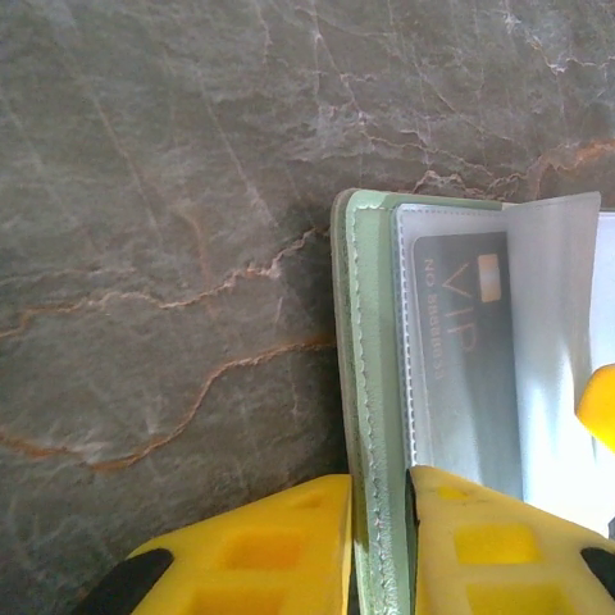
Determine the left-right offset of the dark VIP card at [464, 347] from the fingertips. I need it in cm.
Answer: 2 right
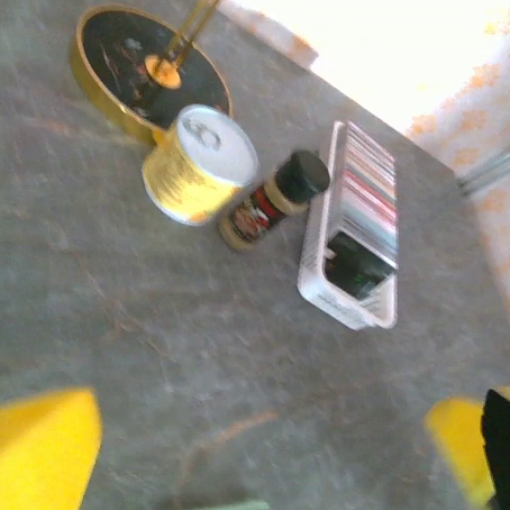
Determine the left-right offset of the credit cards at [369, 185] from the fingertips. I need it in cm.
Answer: 9 right
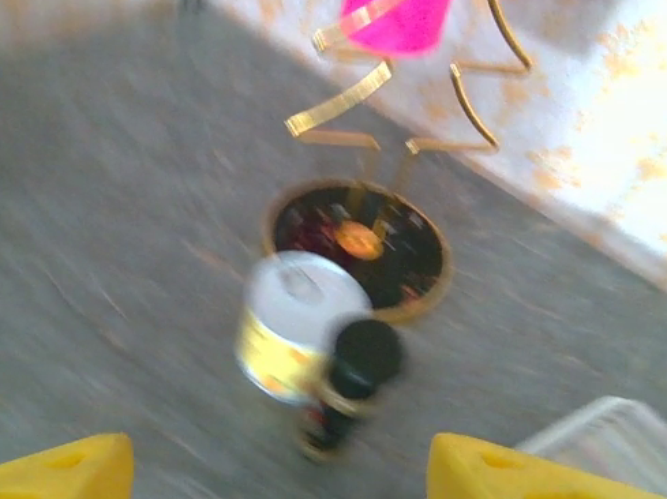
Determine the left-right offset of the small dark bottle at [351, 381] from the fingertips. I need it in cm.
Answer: 3 right
